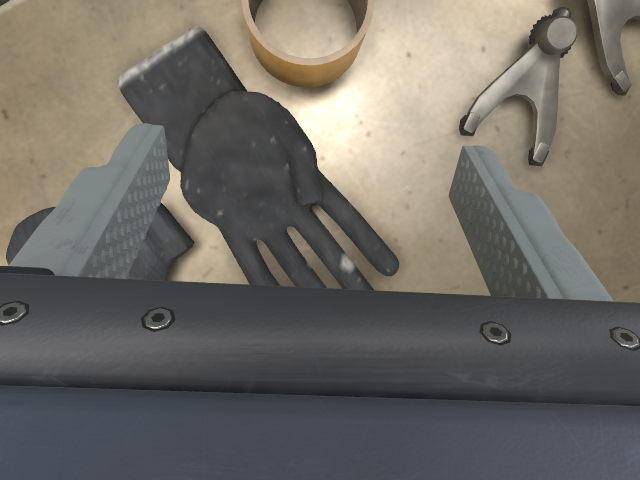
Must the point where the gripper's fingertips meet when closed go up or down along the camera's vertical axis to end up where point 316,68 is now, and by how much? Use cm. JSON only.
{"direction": "up", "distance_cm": 6.4}

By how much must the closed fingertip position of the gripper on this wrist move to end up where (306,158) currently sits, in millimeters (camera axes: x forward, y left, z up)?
(105, 5, 19)

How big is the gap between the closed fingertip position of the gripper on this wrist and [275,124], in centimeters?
11.6

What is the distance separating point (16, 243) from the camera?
0.259 meters

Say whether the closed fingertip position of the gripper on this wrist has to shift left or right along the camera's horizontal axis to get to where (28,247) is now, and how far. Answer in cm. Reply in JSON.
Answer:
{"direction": "left", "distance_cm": 5.8}

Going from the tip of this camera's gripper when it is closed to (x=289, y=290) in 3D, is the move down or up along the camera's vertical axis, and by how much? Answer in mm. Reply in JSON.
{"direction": "down", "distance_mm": 34}

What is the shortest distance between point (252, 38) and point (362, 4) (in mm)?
63

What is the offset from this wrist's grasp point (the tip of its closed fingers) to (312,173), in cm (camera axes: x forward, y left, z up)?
(10.7, 0.2, 1.1)

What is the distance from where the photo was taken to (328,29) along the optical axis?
11.47 inches

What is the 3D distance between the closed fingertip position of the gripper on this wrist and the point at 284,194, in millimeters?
115

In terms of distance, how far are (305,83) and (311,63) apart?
34 mm

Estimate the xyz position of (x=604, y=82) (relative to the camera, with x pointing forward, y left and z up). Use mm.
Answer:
(303, -177, 98)

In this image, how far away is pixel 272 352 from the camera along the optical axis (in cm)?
6.8

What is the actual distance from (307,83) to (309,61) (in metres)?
0.034

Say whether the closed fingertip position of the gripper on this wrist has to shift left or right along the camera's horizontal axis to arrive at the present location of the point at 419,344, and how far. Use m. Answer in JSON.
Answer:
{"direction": "right", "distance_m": 0.017}

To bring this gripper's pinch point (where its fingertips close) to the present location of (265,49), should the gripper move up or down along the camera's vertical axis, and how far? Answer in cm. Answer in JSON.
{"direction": "up", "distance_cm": 7.2}

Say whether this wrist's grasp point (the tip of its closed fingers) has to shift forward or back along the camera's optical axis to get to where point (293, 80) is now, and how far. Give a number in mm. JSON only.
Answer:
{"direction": "forward", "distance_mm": 118}

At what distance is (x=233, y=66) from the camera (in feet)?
0.947

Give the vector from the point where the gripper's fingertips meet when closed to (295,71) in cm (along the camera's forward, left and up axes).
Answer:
(10.1, 1.1, 6.5)

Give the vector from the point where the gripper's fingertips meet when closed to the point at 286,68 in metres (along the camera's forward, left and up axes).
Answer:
(0.099, 0.016, 0.066)
